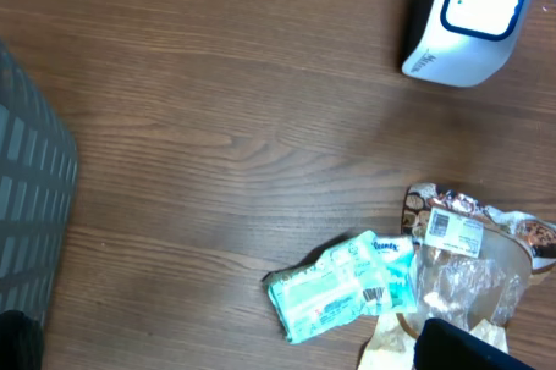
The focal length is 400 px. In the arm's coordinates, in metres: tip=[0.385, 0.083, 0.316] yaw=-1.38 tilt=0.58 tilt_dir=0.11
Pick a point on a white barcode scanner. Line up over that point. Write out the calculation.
White barcode scanner: at (469, 10)
Spot straight below the gripper: (209, 264)
Error right in the image ≈ 0.246 m
Error up in the image ≈ 0.244 m
Image right, in the arm's axes = (cos(yaw), sin(yaw)) = (cos(-1.38), sin(-1.38)) = (0.190, -0.982)
Image up, in the arm's axes = (-sin(yaw), cos(yaw)) = (0.982, 0.190)
Move = error right × image right + error up × image up = 0.246 × (0.190, -0.982) + 0.244 × (0.982, 0.190) = (0.286, -0.195) m
Goal = tip + move = (0.385, 0.083) + (0.286, -0.195) = (0.671, -0.112) m
Length of the move = √(0.286² + (-0.195)²) = 0.346 m
Lined up to begin with (within 0.02 m)? 0.346 ≥ 0.02, so no
